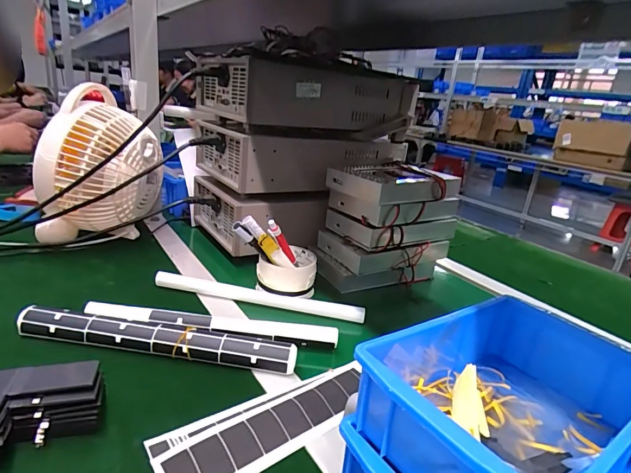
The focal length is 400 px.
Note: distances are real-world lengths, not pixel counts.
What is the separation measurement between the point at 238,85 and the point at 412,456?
0.548 m

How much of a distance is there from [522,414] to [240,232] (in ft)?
1.229

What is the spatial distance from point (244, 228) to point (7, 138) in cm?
84.4

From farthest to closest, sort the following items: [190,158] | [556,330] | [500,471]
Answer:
[190,158] → [556,330] → [500,471]

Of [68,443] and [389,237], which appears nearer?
[68,443]

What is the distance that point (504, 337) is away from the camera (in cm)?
37.1

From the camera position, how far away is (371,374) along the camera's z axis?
245mm

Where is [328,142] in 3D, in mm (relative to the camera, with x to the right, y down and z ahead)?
(23, -163, 686)

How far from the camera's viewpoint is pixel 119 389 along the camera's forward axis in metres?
0.380

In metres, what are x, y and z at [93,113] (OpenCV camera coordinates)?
(-0.339, -0.188, 0.604)

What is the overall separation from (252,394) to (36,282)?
0.368 m

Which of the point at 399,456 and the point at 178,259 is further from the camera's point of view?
the point at 178,259

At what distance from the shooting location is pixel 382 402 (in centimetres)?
26.4

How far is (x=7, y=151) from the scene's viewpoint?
1001 mm

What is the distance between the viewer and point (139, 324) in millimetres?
426

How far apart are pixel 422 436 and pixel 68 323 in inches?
15.05

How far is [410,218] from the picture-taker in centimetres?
62.6

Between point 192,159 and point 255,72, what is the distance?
0.917 ft

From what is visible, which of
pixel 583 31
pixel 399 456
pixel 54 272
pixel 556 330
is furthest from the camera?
pixel 54 272

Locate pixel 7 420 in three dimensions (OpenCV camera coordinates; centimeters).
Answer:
(-22.9, 13.7, 29.5)

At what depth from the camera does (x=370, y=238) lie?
60.2 cm

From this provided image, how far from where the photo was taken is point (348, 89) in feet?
2.185

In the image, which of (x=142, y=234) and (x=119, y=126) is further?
(x=142, y=234)
